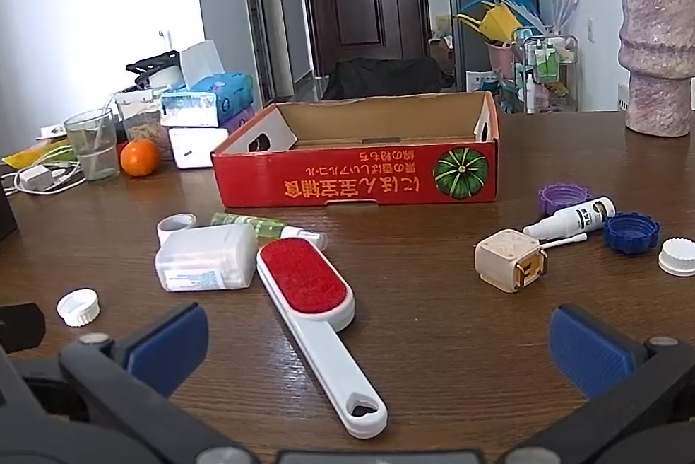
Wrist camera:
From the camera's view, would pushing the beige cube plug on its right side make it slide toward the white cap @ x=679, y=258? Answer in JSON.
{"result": "no"}
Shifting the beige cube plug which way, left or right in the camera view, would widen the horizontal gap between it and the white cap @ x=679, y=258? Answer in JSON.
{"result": "left"}
